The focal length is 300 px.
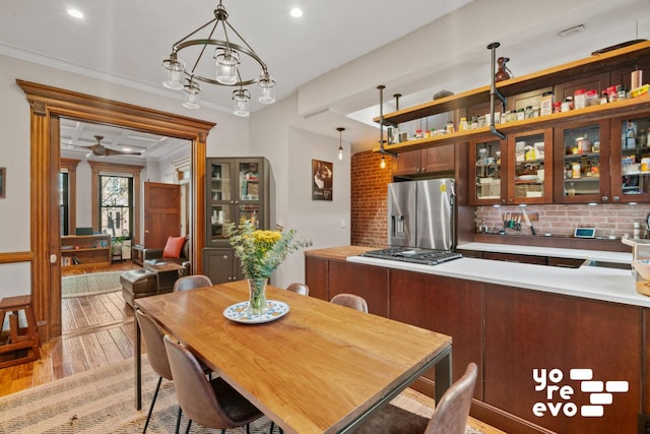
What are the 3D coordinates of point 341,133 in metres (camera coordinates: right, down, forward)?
(0.24, -1.19, 4.28)

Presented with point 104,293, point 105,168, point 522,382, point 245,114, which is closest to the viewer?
point 522,382

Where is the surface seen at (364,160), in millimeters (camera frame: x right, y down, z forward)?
(706, -1026, 5391)

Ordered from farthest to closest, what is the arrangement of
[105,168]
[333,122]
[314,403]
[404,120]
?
[105,168], [333,122], [404,120], [314,403]

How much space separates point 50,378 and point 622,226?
208 inches

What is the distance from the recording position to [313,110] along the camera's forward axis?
3.38m

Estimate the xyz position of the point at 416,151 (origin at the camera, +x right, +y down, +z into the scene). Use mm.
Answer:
(1283, -908, 4172)

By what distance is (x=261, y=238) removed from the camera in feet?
4.81

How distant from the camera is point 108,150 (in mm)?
5699

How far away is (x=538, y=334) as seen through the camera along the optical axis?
1623 millimetres

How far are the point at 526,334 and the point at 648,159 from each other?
7.90 feet

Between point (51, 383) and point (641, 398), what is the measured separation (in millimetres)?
3606

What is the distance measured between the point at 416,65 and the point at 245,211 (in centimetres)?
266

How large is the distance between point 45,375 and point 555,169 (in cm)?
503

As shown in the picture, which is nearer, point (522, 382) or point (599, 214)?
point (522, 382)

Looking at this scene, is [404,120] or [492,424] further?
[404,120]

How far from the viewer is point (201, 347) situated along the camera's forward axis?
1.22 metres

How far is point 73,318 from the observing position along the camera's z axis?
11.9ft

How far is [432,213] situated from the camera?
12.6ft

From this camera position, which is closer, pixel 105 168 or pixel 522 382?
pixel 522 382

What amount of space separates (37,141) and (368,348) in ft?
11.8

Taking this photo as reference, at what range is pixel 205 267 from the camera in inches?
151

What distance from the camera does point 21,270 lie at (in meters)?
2.79
